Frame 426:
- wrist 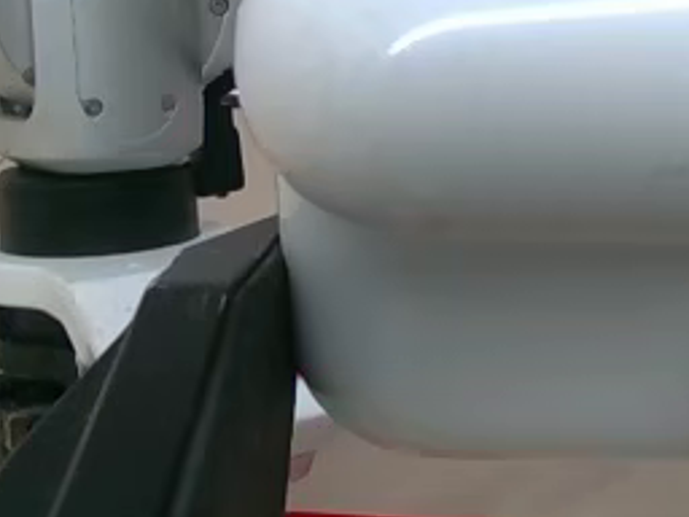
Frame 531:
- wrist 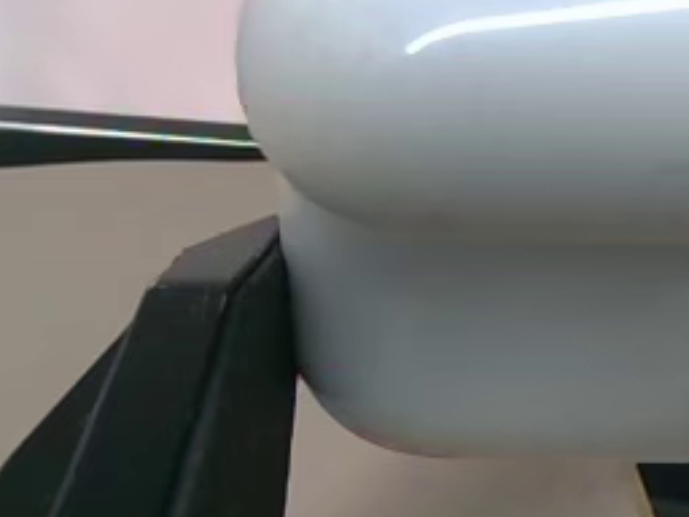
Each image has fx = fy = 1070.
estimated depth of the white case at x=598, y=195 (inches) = 2.9
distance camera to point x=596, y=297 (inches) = 3.5
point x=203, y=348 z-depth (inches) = 3.1
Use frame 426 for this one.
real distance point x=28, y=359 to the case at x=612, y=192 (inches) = 9.1
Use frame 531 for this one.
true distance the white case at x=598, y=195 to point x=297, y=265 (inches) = 1.2
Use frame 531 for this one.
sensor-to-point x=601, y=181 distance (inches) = 2.9
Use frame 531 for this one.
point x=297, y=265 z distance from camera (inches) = 3.7
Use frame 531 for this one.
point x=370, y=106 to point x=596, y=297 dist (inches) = 1.1
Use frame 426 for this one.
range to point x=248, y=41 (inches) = 3.1
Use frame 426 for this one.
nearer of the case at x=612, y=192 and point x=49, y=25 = case at x=612, y=192
